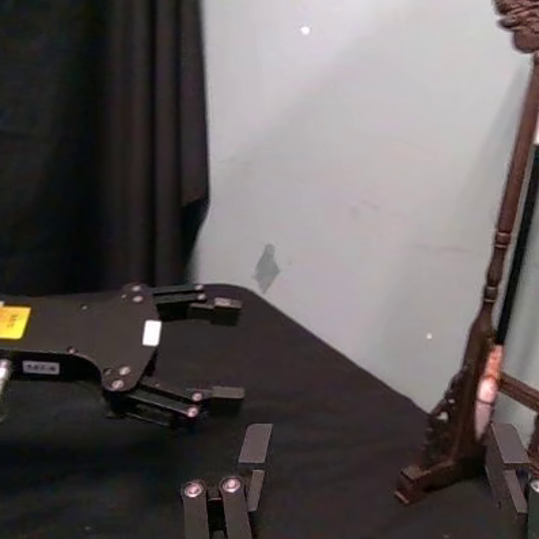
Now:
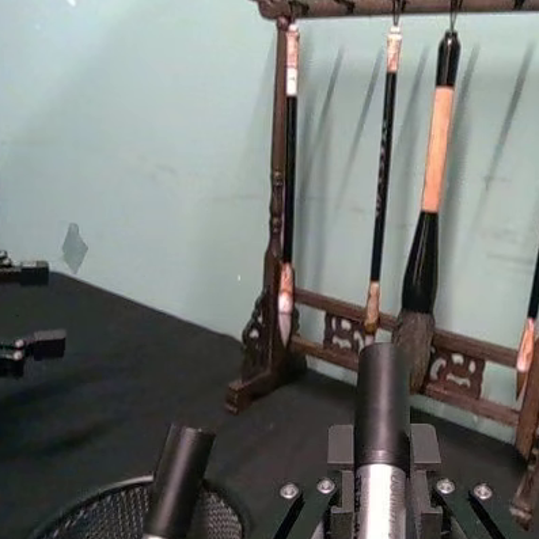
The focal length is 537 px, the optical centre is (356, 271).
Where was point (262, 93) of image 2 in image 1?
[493, 134]
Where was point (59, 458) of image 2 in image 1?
hidden
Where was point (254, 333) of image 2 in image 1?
[443, 416]
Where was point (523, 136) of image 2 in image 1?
out of view
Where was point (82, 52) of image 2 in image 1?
[306, 80]
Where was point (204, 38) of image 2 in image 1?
[434, 71]
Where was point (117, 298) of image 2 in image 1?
[298, 328]
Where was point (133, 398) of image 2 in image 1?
[298, 455]
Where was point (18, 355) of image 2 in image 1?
[193, 411]
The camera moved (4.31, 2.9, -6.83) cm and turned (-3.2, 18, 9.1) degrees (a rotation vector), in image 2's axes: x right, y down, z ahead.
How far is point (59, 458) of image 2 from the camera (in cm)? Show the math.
Same point in image 1: hidden, so can't triangulate
Depth by eye ≈ 39.8 cm
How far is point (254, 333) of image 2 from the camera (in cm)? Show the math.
Same point in image 1: (443, 416)
Lens distortion: small
Without the rotation = (443, 416) rotated by (3.2, -18, -9.1) degrees = (293, 381)
Shift in y = 381 - 333 = 48 px
Pixels from centre = 381 - 271 = 110 px
Depth = (focal length × move down - pixels from centre × move ahead) / shift = (537 × 2.9 - 110 × (-6.83)) / 48 = (1557.3 - (-751.3)) / 48 = 2308.6 / 48 = 48.1 cm
